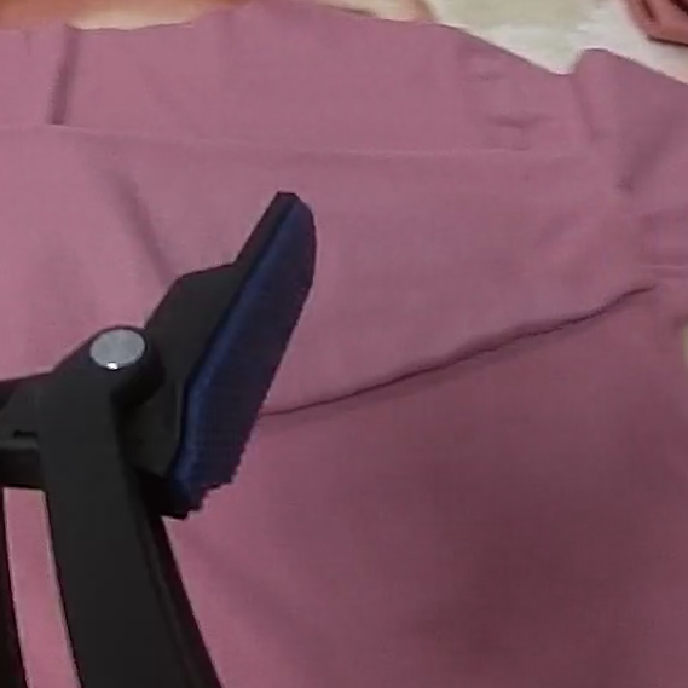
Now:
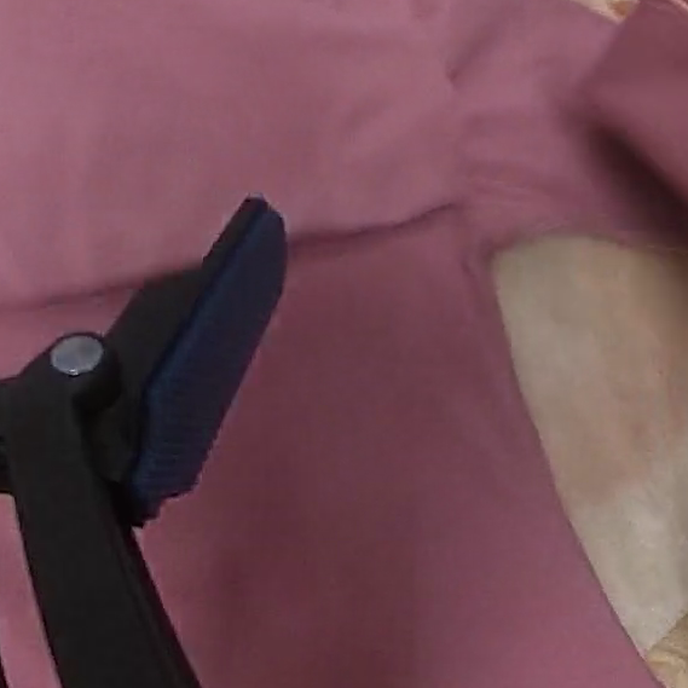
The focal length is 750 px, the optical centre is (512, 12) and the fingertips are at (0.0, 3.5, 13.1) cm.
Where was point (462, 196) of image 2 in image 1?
[649, 281]
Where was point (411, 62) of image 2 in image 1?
[590, 180]
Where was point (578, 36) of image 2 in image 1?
out of view
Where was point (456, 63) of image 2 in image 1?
[628, 174]
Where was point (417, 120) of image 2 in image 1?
[601, 226]
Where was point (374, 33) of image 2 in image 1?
[555, 162]
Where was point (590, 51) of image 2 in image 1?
out of view
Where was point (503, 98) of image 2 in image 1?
[675, 196]
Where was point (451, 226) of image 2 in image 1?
[643, 307]
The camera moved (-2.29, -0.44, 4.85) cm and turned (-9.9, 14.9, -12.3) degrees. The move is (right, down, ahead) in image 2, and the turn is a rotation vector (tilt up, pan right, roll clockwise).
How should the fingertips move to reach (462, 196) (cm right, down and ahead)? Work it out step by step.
Match in image 1: (649, 281)
Lens distortion: too large to triangulate
Depth ≈ 25.4 cm
Right of the camera ≈ -1.7 cm
Down from the camera ≈ 6.4 cm
From the fingertips = (right, down, depth) - fingertips = (-1.7, 6.4, 25.4) - (0.0, 3.5, 13.1) = (-1.7, 2.9, 12.3) cm
Between the fingers? no
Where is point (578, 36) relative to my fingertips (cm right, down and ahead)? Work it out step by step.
Match in image 1: out of view, so can't triangulate
Depth ≈ 35.7 cm
Right of the camera = (x - centre x) · depth / focal length = (578 - 512) · 35.7 / 750 = 3.1 cm
Down from the camera = (y - centre y) · depth / focal length = (36 - 12) · 35.7 / 750 = 1.1 cm
From the fingertips = (right, down, depth) - fingertips = (3.1, 1.1, 35.7) - (0.0, 3.5, 13.1) = (3.1, -2.4, 22.6) cm
Between the fingers? no
